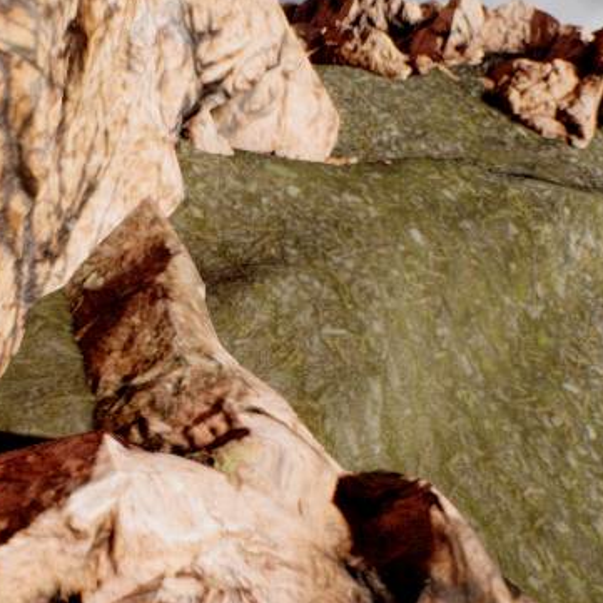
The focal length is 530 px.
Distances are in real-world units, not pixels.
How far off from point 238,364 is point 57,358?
585 centimetres

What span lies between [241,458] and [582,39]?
255 feet

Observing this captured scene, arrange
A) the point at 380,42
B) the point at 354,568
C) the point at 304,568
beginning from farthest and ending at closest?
the point at 380,42, the point at 354,568, the point at 304,568

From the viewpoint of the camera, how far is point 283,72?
31566mm

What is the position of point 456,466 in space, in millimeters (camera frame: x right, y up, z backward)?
(5982, -6614, -21691)

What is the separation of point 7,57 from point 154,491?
9.09 metres

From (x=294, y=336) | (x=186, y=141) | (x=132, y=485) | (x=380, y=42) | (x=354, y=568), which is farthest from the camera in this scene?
(x=380, y=42)

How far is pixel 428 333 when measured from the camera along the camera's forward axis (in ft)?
83.6

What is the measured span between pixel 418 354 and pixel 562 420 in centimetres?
988

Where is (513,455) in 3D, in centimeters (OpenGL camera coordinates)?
(906, -683, -2445)

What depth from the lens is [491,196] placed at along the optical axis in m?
38.5

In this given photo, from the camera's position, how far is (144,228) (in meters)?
20.6

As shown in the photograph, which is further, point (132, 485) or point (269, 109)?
point (269, 109)

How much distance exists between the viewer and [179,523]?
10082 mm

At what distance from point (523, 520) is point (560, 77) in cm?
6338

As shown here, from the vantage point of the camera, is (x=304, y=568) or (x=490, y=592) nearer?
(x=304, y=568)

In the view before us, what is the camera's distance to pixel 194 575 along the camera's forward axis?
9486 mm

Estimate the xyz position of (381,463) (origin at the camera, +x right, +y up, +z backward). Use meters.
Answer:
(2.71, -5.72, -18.81)

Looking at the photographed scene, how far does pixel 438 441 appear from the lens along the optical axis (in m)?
21.8

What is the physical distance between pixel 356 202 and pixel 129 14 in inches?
637

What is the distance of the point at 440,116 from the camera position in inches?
2471

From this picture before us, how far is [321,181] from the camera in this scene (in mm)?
30667

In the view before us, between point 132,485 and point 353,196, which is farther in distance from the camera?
point 353,196
